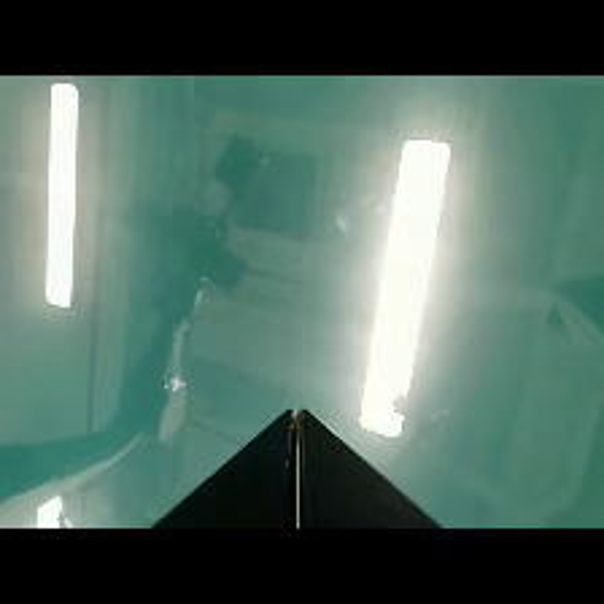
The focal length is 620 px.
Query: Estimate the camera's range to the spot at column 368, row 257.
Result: That's 326 mm.
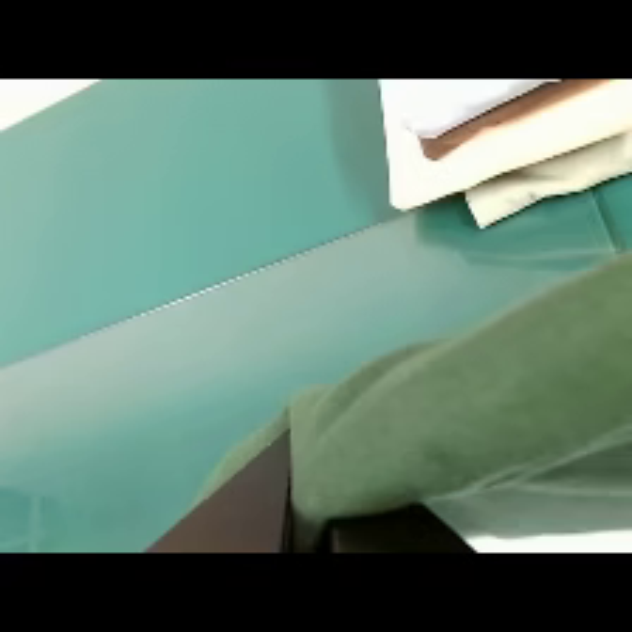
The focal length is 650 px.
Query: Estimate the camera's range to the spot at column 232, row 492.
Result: That's 125 mm.
